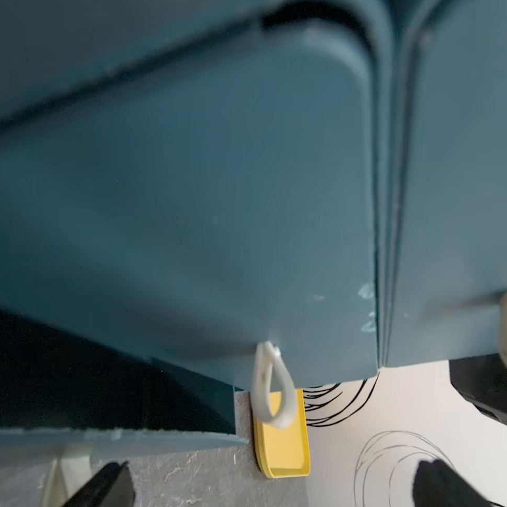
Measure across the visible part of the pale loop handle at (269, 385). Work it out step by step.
Physical size: about 1.3 cm
Edges: (251, 385), (293, 385)
Size in the image = 293 - 251 = 42 px
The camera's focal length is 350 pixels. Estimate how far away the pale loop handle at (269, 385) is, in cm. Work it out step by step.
Depth = focal length * physical size / size in the image = 350 * 1.3 / 42 = 10.8 cm
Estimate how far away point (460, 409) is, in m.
0.658
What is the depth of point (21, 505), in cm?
13.9
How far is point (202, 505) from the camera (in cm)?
27.5
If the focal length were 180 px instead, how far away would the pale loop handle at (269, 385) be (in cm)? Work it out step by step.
Depth = focal length * physical size / size in the image = 180 * 1.3 / 42 = 5.6 cm
